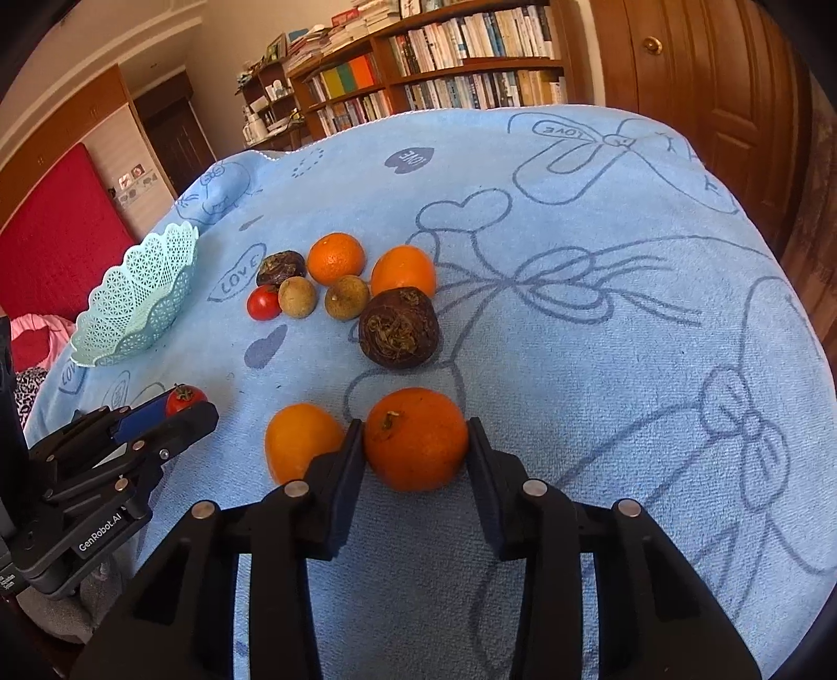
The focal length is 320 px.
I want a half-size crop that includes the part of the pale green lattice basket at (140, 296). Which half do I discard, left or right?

Right

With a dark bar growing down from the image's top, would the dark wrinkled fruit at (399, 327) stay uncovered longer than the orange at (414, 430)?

No

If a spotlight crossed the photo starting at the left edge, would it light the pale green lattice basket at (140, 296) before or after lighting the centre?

Before

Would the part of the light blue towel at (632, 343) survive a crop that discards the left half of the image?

Yes

